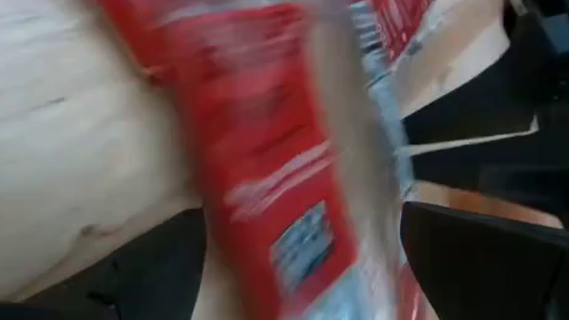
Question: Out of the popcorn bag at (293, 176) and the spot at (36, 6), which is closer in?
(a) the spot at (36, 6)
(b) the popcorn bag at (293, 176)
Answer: (a)

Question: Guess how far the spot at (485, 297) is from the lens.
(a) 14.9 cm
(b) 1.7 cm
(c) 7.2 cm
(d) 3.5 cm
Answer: (c)

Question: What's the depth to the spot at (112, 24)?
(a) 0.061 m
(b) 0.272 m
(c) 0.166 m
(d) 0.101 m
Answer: (d)

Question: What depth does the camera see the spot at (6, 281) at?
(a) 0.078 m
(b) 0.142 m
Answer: (a)

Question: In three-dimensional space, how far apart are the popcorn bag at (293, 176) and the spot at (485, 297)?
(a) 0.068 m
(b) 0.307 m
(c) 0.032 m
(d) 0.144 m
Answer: (a)

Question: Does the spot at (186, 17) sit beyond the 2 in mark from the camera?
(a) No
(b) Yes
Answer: (b)

